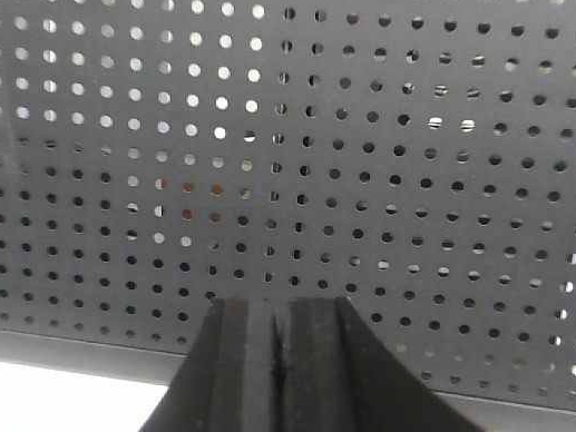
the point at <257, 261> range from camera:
311 mm
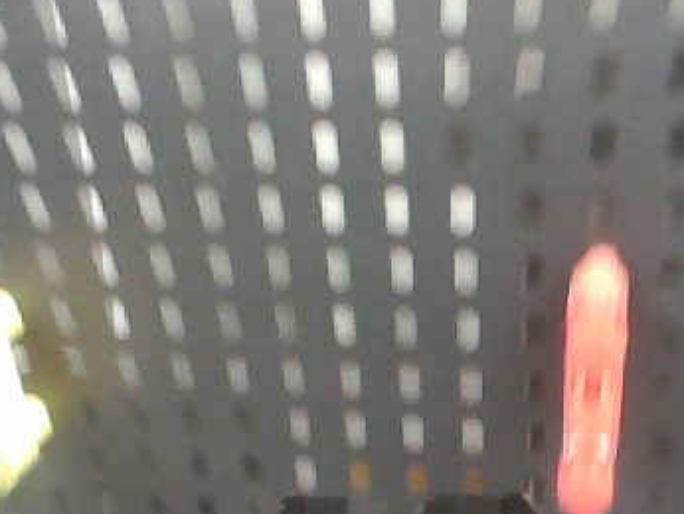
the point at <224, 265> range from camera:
250 mm
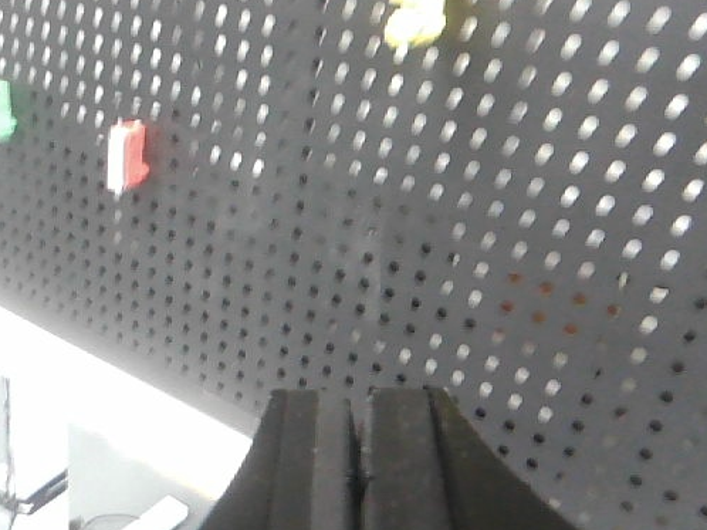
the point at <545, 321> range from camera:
339 mm
